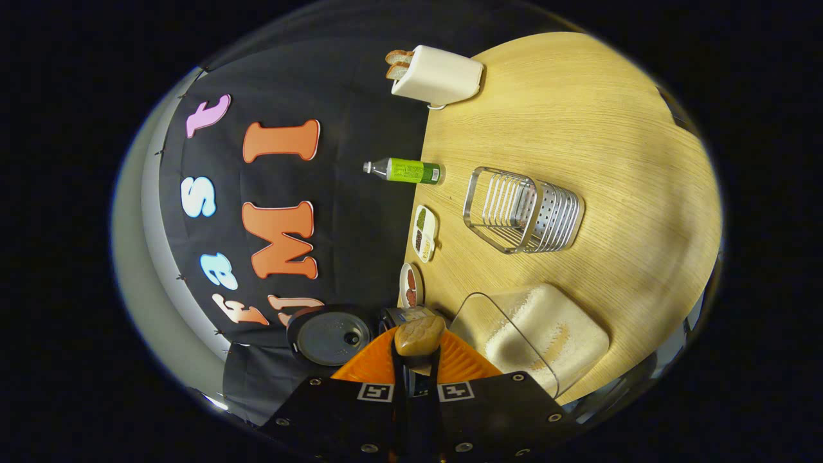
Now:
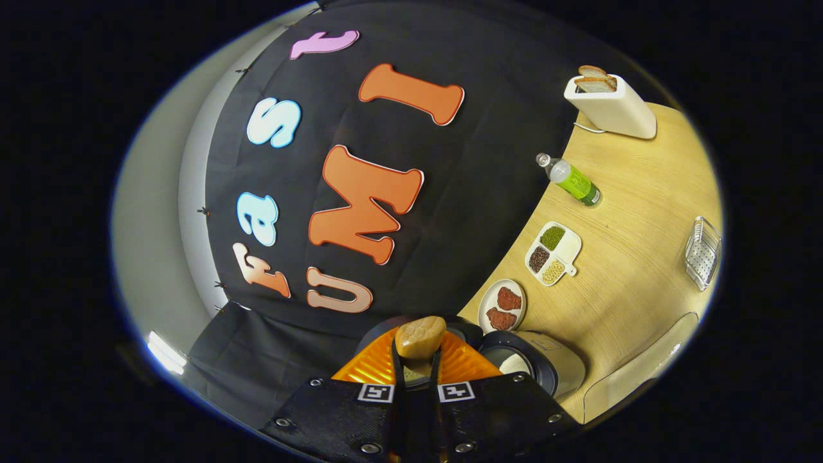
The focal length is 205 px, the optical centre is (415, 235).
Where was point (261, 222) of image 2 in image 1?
[222, 273]
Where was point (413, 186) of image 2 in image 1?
[307, 214]
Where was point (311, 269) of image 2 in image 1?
[270, 296]
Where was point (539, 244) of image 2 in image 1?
[416, 227]
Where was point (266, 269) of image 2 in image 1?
[242, 307]
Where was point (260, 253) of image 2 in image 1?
[232, 297]
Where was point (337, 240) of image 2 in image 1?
[275, 270]
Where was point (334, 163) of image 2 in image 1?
[248, 217]
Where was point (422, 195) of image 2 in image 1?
[317, 219]
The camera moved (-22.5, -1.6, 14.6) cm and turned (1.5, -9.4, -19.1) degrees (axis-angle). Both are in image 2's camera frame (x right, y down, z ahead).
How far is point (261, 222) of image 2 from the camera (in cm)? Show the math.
In image 1: (222, 273)
Lens distortion: too large to triangulate
Estimated depth ≈ 62.1 cm
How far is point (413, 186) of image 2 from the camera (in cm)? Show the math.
In image 1: (307, 214)
Lens distortion: too large to triangulate
Estimated depth ≈ 57.1 cm
